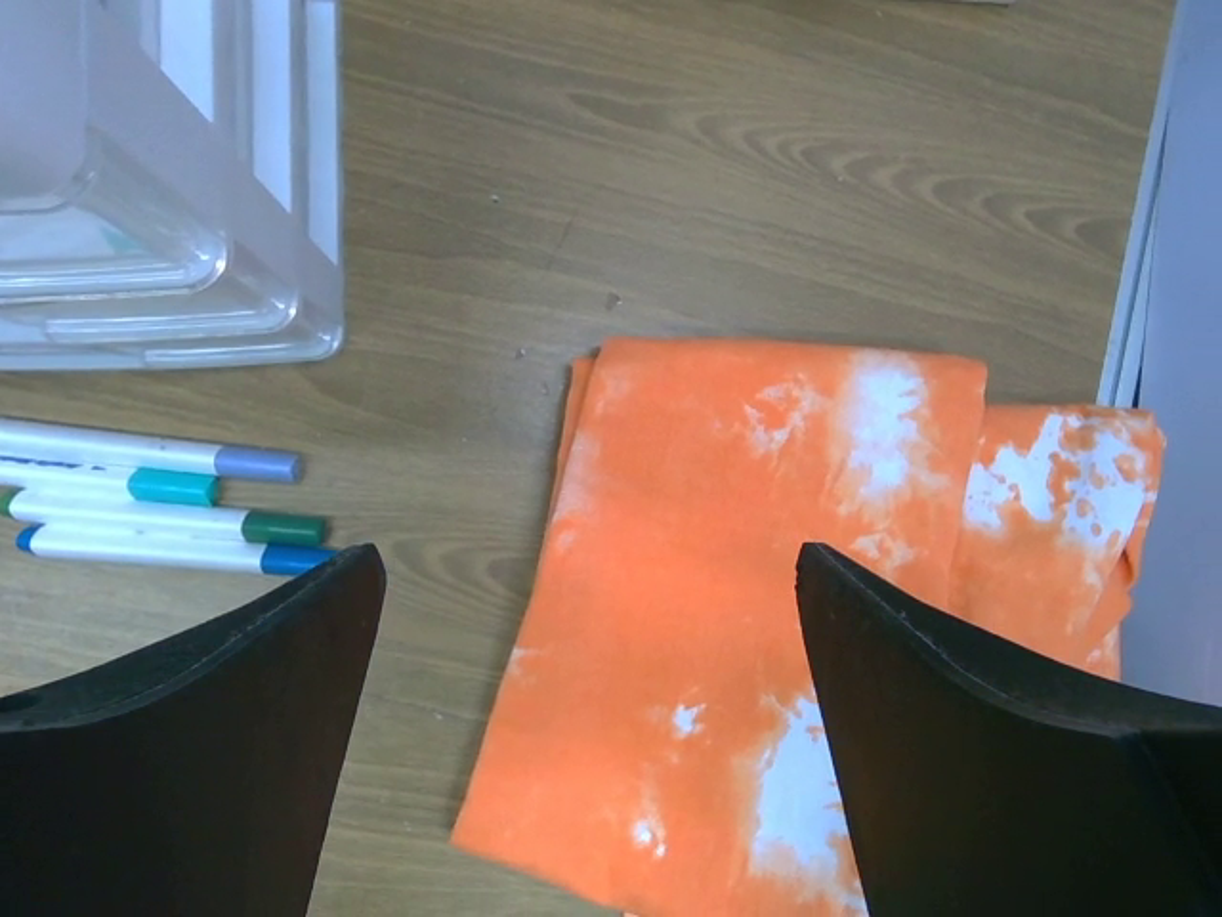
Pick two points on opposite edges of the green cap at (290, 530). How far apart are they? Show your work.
Physical span ≈ 3.2 cm
Opposite edges: (243, 525), (325, 534)
Span in the image = √((325 − 243)² + (534 − 525)²) = 82 px
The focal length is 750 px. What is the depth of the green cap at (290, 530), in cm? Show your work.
Distance = focal length × physical span ÷ span in the image = 750 × 3.2 ÷ 82 = 29.3 cm
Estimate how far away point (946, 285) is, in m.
0.356
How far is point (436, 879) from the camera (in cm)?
32.3
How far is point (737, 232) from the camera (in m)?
0.341
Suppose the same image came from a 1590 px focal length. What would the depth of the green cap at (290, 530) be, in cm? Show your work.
Distance = focal length × physical span ÷ span in the image = 1590 × 3.2 ÷ 82 = 62.0 cm
